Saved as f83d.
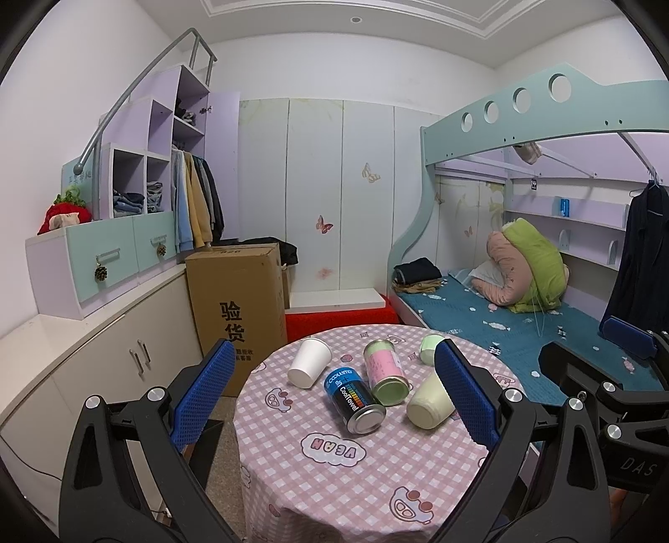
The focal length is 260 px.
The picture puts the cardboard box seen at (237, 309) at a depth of 1160mm.
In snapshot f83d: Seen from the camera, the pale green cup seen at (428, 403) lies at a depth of 322mm.
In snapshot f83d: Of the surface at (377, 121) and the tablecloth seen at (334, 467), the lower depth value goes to the tablecloth seen at (334, 467).
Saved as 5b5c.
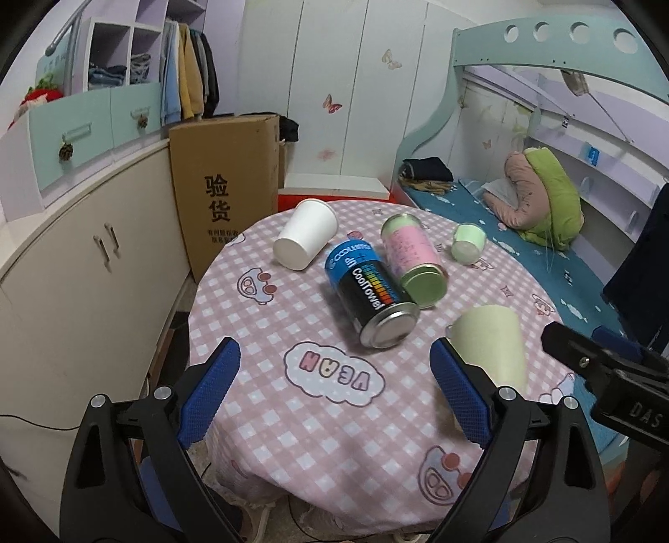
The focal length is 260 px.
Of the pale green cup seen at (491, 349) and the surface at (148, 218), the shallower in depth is the pale green cup seen at (491, 349).
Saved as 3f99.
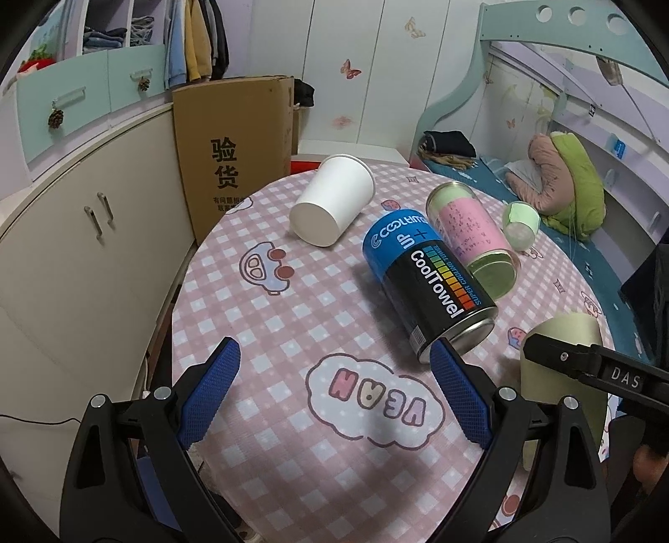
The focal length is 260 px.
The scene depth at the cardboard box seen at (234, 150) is 851mm.
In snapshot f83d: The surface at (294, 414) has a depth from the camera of 383mm.
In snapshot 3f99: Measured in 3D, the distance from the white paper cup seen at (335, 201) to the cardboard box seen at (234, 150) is 823mm.
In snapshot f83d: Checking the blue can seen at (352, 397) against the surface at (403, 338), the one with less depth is the blue can seen at (352, 397).
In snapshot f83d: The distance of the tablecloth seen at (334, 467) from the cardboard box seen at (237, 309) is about 1004mm.
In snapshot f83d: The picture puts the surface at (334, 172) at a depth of 1759mm.
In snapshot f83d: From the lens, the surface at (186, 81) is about 1111mm away.
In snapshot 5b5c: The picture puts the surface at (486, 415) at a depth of 61mm.
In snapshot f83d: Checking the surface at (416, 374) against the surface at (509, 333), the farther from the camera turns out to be the surface at (509, 333).
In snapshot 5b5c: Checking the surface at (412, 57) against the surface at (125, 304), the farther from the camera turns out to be the surface at (412, 57).
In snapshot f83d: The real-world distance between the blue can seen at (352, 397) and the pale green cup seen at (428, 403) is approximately 114mm.
